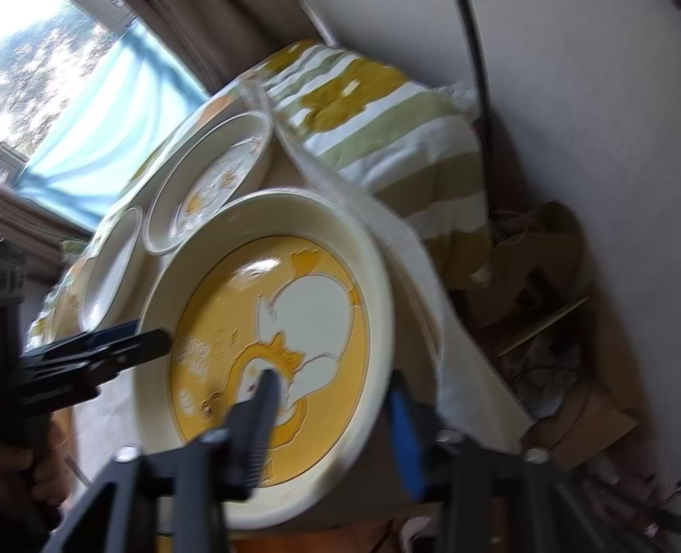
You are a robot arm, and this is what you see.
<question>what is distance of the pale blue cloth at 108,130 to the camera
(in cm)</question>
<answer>107.3</answer>
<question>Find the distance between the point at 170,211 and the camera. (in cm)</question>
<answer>31.2</answer>
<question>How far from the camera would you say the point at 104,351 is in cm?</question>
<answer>12.0</answer>
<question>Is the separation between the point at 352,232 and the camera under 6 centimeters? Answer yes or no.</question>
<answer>no</answer>
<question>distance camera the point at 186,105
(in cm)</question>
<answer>121.9</answer>
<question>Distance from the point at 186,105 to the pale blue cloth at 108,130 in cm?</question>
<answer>44.4</answer>
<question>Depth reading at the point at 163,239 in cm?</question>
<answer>28.4</answer>
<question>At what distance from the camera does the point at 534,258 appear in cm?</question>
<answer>61.4</answer>
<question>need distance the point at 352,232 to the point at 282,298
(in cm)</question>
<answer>6.7</answer>
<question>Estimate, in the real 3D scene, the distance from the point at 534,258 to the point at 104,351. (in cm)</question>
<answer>77.5</answer>
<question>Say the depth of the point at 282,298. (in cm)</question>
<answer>18.0</answer>
